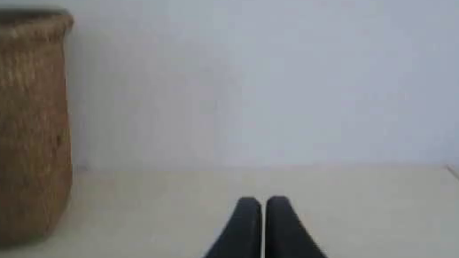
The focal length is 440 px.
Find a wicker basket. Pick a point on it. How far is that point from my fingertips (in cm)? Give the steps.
Where the fingertips would meet: at (267, 226), depth: about 12.0 cm
Wicker basket: at (22, 129), depth: about 46.6 cm
Ahead = object depth - fingertip depth = 46.6 - 12.0 = 34.6 cm
Right of the fingertips: about -26.0 cm
Down from the fingertips: about -1.2 cm
Distance = sqrt(ahead^2 + right^2 + down^2) = sqrt(34.6^2 + (-26.0)^2 + (-1.2)^2) = 43.3 cm
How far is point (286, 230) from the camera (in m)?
0.095
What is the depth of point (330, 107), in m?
0.668
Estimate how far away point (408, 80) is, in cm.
66.0
